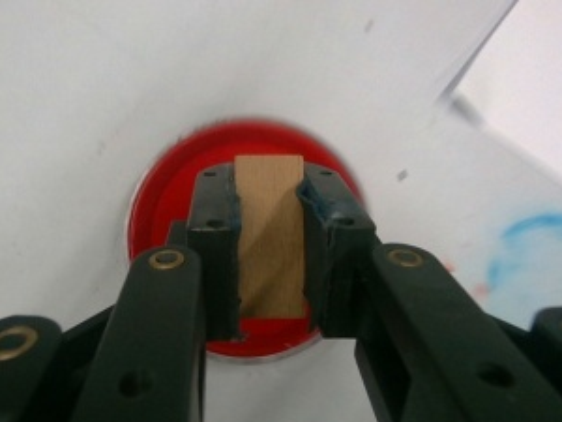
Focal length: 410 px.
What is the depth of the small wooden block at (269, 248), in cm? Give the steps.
Real span ≈ 4.0 cm
Endpoints: (268, 156), (271, 317)
Span in pixels = √((271 - 268)² + (317 - 156)²) = 161 px
Distance = focal length × real span / span in pixels = 410 × 4.0 / 161 = 10.2 cm
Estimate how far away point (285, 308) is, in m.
0.101
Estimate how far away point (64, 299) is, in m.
0.145
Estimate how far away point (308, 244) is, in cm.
9.6
